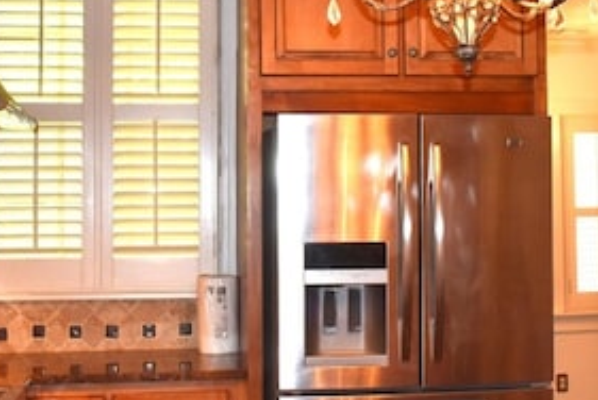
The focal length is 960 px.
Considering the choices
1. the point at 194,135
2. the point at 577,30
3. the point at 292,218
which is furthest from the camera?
the point at 577,30

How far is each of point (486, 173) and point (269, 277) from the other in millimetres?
786

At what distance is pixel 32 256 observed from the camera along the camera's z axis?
3.52m

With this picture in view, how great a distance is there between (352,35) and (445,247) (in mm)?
765

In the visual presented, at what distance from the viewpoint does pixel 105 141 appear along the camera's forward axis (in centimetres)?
353

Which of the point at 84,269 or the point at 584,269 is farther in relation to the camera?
the point at 584,269

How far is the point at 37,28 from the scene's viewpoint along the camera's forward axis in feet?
11.5

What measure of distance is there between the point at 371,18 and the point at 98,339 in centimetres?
156

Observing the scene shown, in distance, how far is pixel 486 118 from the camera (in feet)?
10.1

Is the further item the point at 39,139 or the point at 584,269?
the point at 584,269

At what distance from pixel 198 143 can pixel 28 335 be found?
36.9 inches

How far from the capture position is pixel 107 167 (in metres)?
3.53

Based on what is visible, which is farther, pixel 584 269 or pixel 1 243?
pixel 584 269

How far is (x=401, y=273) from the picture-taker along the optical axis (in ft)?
9.96

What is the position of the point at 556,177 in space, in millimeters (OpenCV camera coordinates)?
(1701, -148, 6286)

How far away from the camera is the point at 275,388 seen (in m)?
3.08

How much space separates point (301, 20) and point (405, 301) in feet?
3.19

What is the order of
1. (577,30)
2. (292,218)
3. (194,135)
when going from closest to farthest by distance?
(292,218), (194,135), (577,30)

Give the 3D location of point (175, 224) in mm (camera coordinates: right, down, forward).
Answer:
(-449, 88, 3559)

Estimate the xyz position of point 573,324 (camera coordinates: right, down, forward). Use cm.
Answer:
(182, 82, 635)

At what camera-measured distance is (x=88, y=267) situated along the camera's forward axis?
3.54 metres

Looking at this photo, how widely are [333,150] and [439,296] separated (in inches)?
22.7

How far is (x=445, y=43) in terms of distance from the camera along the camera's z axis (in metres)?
3.19
